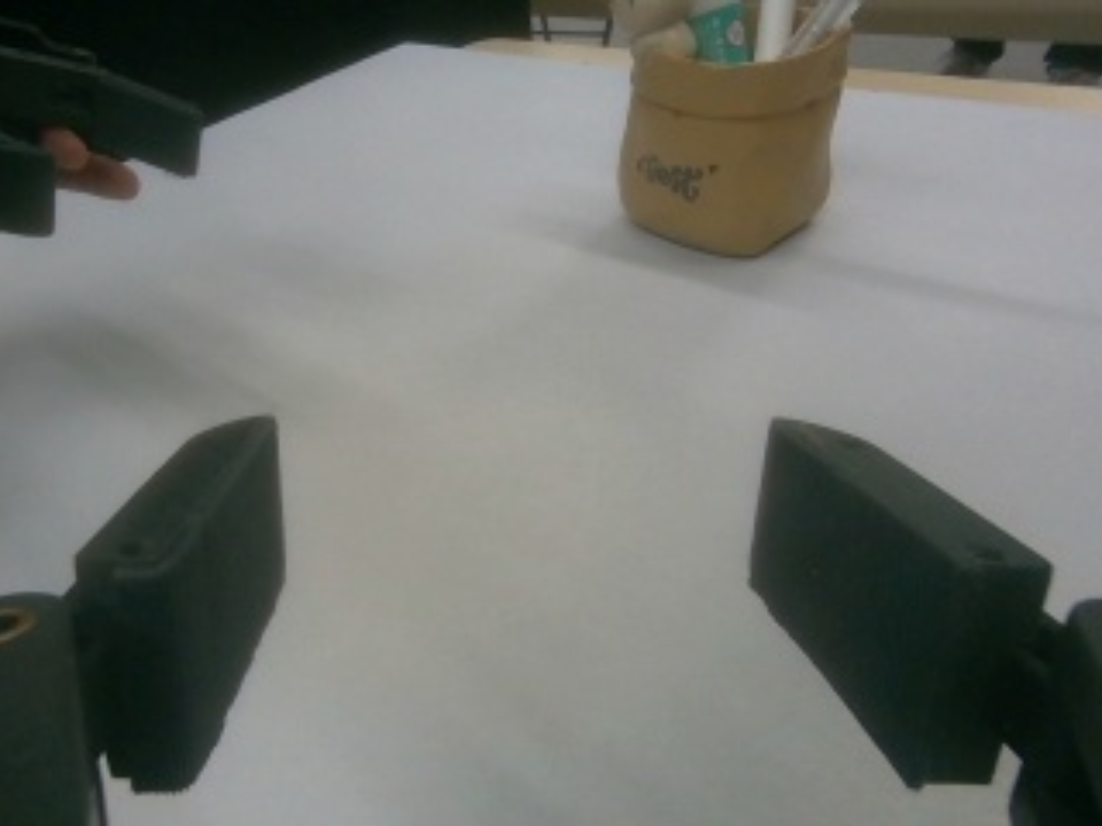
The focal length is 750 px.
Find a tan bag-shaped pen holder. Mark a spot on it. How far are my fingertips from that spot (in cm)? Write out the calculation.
Where the fingertips would meet: pixel (508, 470), depth ≈ 11.2 cm
Tan bag-shaped pen holder: pixel (728, 132), depth ≈ 27.2 cm
Ahead = object depth - fingertip depth = 27.2 - 11.2 = 16.0 cm
Right of the fingertips ≈ 9.3 cm
Down from the fingertips ≈ -11.2 cm
Distance = sqrt(ahead^2 + right^2 + down^2) = sqrt(16.0^2 + 9.3^2 + (-11.2)^2) = 21.6 cm
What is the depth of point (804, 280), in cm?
28.6
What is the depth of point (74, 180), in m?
0.29
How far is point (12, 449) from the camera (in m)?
0.28
